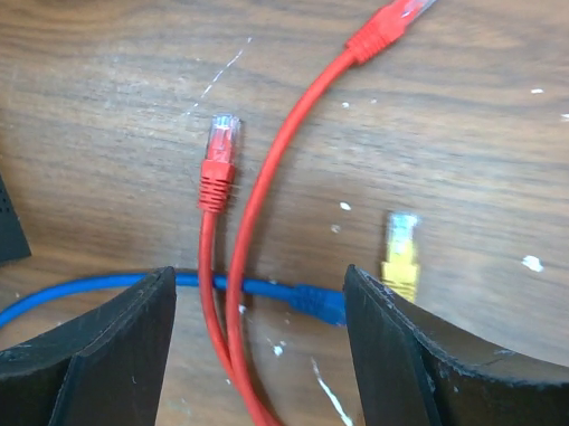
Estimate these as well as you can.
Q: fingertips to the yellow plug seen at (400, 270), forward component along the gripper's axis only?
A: Around 0.8 inches to go.
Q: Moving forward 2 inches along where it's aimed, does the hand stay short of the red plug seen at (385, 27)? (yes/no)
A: yes
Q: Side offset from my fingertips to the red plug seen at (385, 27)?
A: Roughly 2.0 inches to the right for the red plug seen at (385, 27).
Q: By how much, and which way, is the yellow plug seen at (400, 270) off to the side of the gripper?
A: 2.3 inches to the right, roughly.
